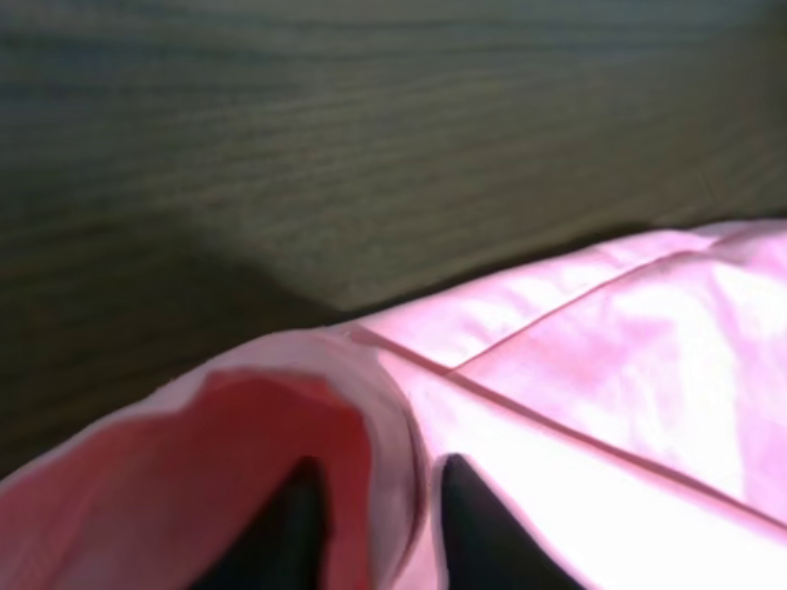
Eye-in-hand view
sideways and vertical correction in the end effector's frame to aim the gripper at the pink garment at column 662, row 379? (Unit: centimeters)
Move the gripper 9.2 centimeters right and 3.1 centimeters down.
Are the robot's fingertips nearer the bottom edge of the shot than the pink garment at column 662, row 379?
Yes.
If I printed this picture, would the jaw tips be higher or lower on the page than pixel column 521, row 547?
The jaw tips are higher in the picture.
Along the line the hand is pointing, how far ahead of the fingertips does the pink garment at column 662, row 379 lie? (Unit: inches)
Roughly 2.9 inches ahead of the tips.
